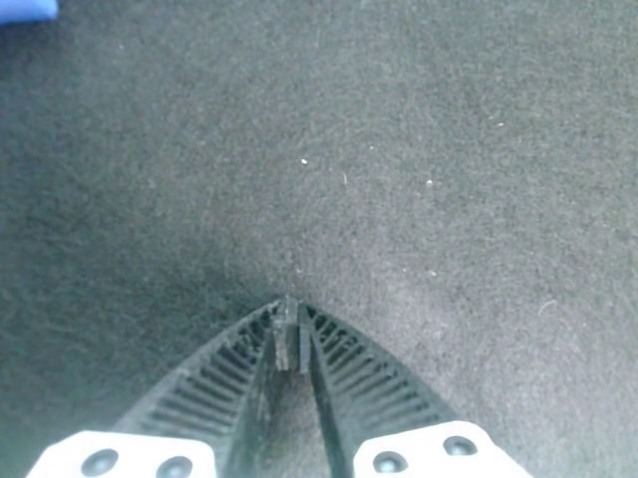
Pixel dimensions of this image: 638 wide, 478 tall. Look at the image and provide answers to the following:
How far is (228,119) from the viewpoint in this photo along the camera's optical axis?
14.1cm

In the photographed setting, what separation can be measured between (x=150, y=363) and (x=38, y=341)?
3.1 cm

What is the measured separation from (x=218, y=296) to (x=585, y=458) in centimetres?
12.5

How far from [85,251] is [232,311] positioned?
0.151 ft

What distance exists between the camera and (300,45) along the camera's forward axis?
145 millimetres

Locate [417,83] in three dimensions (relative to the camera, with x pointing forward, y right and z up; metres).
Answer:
(0.149, 0.030, 0.052)

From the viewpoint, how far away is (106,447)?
0.247 ft

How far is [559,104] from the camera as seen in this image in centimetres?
15.2

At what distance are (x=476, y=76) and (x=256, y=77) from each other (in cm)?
7.3

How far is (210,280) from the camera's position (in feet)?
0.45

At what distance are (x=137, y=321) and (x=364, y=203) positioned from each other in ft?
0.26

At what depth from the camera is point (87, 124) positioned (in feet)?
0.44

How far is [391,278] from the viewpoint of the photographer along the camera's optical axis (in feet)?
0.47

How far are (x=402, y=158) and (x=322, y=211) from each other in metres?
0.03

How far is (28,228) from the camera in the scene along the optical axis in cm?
12.9

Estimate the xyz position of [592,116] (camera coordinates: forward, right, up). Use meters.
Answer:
(0.152, 0.090, 0.042)

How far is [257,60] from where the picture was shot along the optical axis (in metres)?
0.14

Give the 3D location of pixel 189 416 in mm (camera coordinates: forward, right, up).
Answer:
(86, -26, -34)
